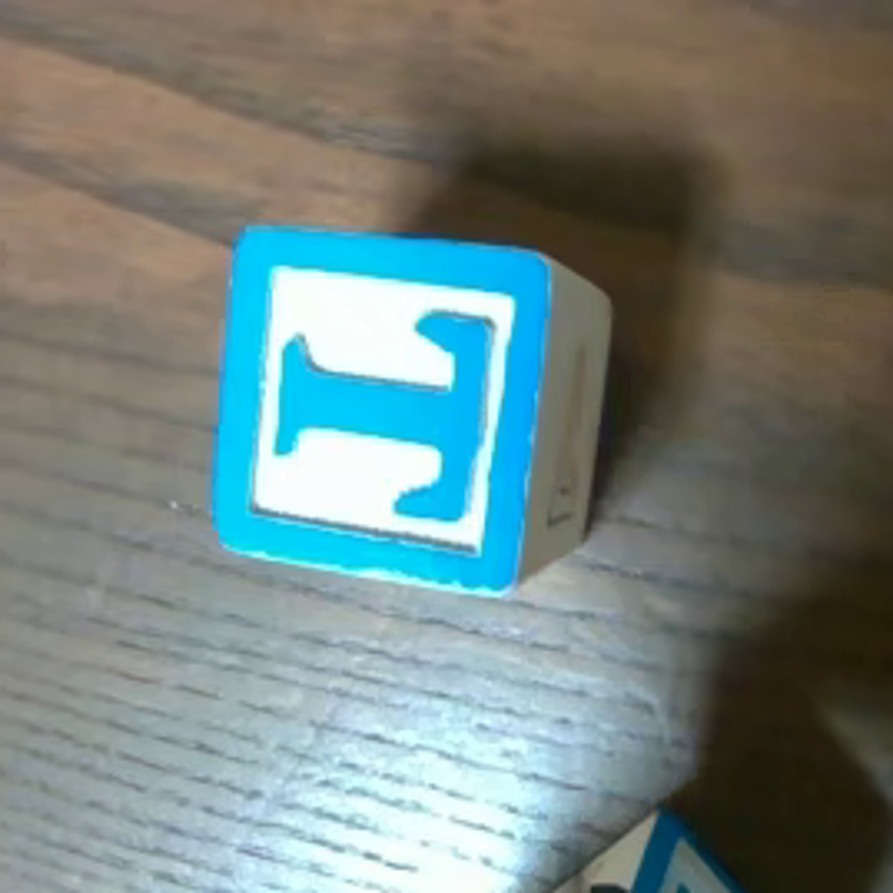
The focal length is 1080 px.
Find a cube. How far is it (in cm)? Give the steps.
Position in the image: (416, 346)
Edge pixels: (390, 579), (428, 239)
Span in pixels = sqrt((428 - 390)^2 + (579 - 239)^2) = 342 px
True span ≈ 3.0 cm
Distance = focal length * true span / span in pixels = 1080 * 3.0 / 342 = 9.5 cm
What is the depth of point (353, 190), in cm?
12.5
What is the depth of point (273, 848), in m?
0.140
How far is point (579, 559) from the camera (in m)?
0.125
